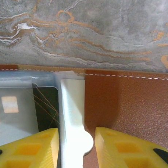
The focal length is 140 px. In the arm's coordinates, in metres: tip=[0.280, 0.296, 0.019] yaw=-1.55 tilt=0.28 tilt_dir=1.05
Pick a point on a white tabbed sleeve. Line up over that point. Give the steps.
White tabbed sleeve: pixel (74, 117)
Where the gripper would land: (77, 134)
Offset right in the image ≈ -0.002 m
Offset up in the image ≈ 0.013 m
Image right, in the arm's axes = (cos(yaw), sin(yaw)) = (cos(-1.55), sin(-1.55)) = (0.021, -1.000)
Image up, in the arm's axes = (-sin(yaw), cos(yaw)) = (1.000, 0.021)
Move = offset right * image right + offset up * image up = -0.002 * (0.021, -1.000) + 0.013 * (1.000, 0.021) = (0.013, 0.002) m
Target = tip + move = (0.280, 0.296) + (0.013, 0.002) = (0.293, 0.298) m
Distance to move = sqrt(0.013^2 + 0.002^2) = 0.013 m
Lined up before moving (within 0.02 m)? 0.013 < 0.02, so yes
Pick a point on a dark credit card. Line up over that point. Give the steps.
Dark credit card: pixel (46, 105)
Where the gripper would land: (77, 134)
Offset right in the image ≈ -0.018 m
Offset up in the image ≈ 0.021 m
Image right, in the arm's axes = (cos(yaw), sin(yaw)) = (cos(-1.55), sin(-1.55)) = (0.021, -1.000)
Image up, in the arm's axes = (-sin(yaw), cos(yaw)) = (1.000, 0.021)
Move = offset right * image right + offset up * image up = -0.018 * (0.021, -1.000) + 0.021 * (1.000, 0.021) = (0.021, 0.018) m
Target = tip + move = (0.280, 0.296) + (0.021, 0.018) = (0.301, 0.314) m
Distance to move = sqrt(0.021^2 + 0.018^2) = 0.028 m
Lined up before moving (within 0.02 m)? 0.028 >= 0.02, so no
